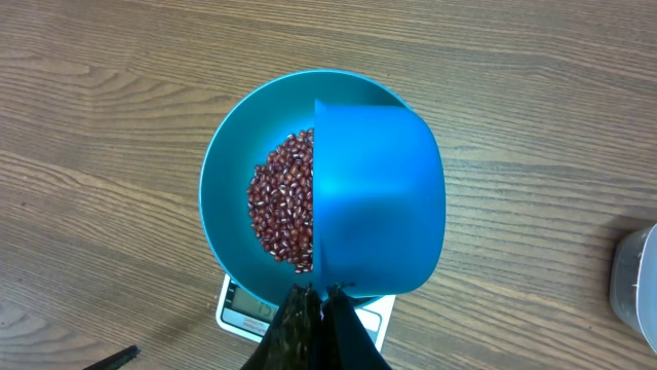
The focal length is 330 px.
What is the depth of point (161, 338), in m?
0.331
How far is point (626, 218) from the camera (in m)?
0.284
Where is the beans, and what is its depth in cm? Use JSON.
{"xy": [282, 200], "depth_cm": 27.0}
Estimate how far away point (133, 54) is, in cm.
38.6
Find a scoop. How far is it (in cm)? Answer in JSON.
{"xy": [380, 195], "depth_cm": 9.7}
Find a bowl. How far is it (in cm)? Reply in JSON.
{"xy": [227, 185], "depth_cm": 26.3}
